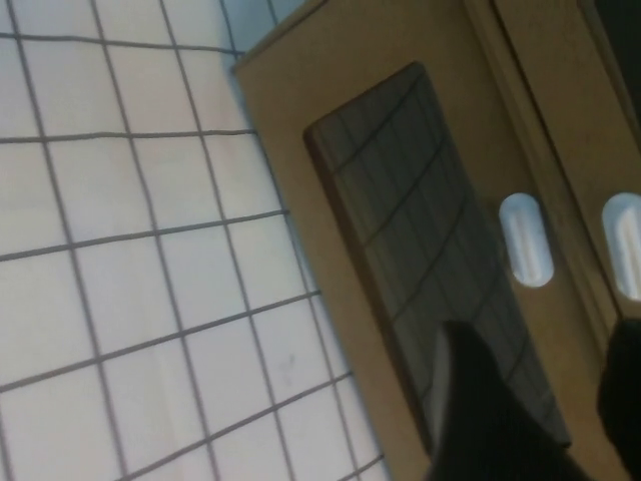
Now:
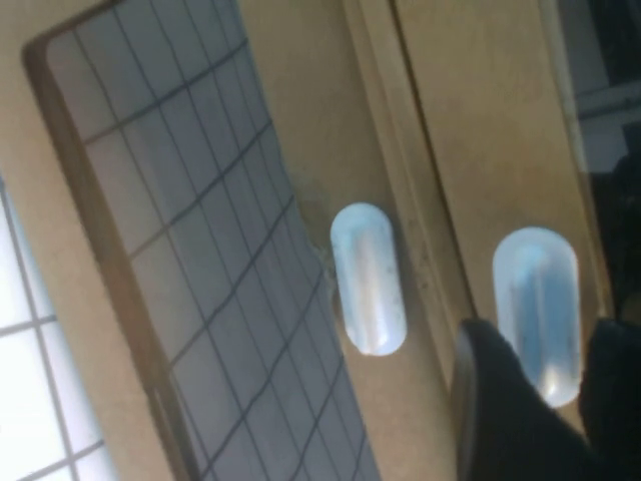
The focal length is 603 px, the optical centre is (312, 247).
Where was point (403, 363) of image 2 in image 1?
[553, 290]
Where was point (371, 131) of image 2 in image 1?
[520, 150]
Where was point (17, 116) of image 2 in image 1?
[298, 168]
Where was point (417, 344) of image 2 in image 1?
[561, 277]
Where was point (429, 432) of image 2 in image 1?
[575, 334]
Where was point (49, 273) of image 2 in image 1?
[317, 261]
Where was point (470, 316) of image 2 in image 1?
[592, 253]
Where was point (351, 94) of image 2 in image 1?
[506, 131]
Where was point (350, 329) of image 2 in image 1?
[516, 272]
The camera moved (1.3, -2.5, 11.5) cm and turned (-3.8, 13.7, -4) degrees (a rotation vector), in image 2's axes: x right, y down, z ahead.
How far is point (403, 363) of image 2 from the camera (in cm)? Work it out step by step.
Same point in image 1: (553, 290)
Lens distortion: small
Corrected for the turn = (553, 290) rotated by (3.8, -13.7, 4) degrees = (395, 259)
Disparity in y = 259 - 363 = -104 px
Pixels from centre = 259 - 247 = 12 px
Depth = (focal length * move down - pixels from centre * move ahead) / disparity = (603 * (-2.5) - 12 * 11.5) / (-104) = (-1507.5 - 138) / (-104) = -1645.5 / (-104) = 15.8 cm
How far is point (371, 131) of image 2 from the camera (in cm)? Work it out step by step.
Same point in image 1: (520, 150)
Lens distortion: small
Corrected for the turn = (520, 150) rotated by (3.8, -13.7, 4) degrees = (377, 124)
Disparity in y = 124 - 131 = -7 px, too small to triangulate
Depth ≈ 14.4 cm
